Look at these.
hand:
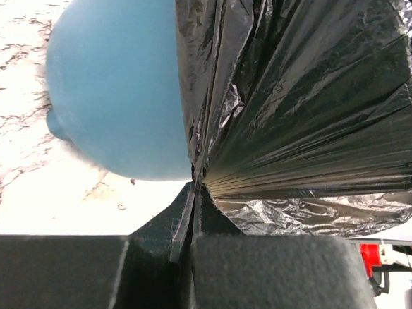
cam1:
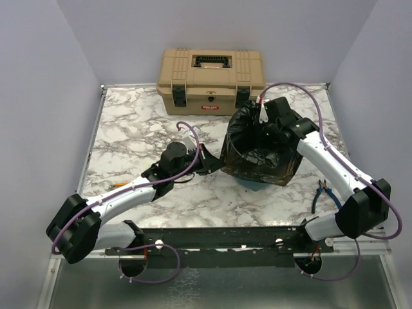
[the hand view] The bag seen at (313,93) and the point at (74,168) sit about 0.245 metres from each other.
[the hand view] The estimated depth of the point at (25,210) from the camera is 0.237 metres.
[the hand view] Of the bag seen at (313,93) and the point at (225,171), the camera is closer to the bag seen at (313,93).
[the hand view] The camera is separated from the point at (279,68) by 0.108 metres.
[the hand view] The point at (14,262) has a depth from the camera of 0.031 metres.
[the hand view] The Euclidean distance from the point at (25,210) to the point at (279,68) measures 0.239 metres.
